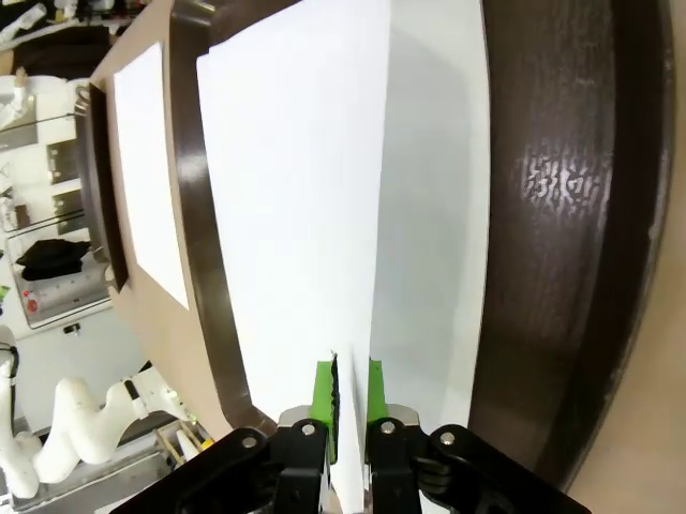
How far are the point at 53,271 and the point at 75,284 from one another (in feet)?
1.15

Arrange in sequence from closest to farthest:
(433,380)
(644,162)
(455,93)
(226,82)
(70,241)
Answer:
(644,162) < (455,93) < (433,380) < (226,82) < (70,241)

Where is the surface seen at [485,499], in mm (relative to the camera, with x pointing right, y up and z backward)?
(36, -55, -78)

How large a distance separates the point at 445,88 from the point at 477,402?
0.14 metres

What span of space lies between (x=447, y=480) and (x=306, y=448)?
3.8cm

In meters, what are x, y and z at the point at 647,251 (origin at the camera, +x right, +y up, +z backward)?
(0.102, 0.006, -0.098)

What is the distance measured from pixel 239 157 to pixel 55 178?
3980 mm

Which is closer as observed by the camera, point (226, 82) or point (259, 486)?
point (259, 486)

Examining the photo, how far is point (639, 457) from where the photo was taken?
4.34 inches

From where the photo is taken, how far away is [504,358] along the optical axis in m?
0.15

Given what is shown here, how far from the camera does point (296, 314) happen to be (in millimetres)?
239

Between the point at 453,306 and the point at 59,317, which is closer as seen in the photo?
the point at 453,306

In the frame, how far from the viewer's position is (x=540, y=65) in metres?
0.11

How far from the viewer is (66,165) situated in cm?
311.6

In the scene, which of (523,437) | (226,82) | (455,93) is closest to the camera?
(455,93)

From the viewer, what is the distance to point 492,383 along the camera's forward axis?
161 mm

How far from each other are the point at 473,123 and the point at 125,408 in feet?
3.25

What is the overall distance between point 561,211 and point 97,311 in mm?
4320

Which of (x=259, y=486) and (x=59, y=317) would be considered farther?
(x=59, y=317)

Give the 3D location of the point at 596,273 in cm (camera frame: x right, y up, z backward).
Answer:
(9.0, -0.1, -11.4)

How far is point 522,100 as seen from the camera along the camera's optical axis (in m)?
0.12

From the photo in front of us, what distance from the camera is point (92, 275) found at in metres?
3.46

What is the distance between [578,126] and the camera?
104mm
